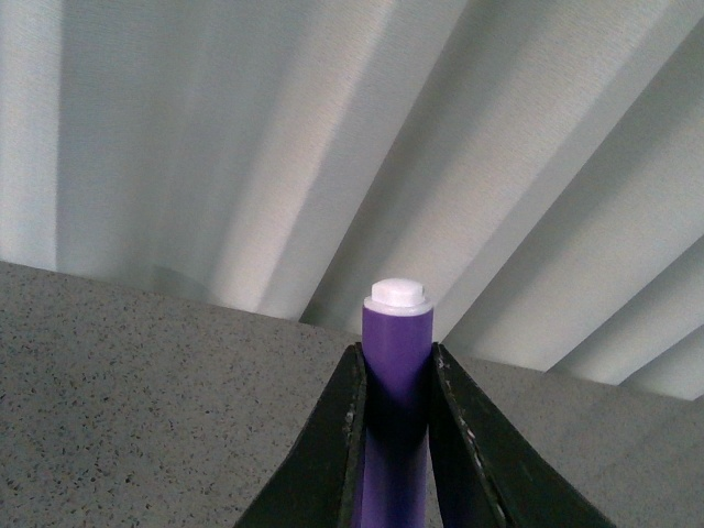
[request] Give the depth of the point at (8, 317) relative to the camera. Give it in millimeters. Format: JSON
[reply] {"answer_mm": 285}
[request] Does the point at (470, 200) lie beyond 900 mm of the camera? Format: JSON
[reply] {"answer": false}
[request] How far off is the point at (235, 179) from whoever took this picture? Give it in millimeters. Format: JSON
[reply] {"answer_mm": 350}
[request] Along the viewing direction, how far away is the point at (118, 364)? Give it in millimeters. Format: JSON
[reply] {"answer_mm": 294}
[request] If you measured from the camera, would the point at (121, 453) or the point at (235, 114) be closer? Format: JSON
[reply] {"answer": "point at (121, 453)"}
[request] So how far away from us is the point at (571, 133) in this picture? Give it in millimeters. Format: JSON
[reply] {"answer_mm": 312}
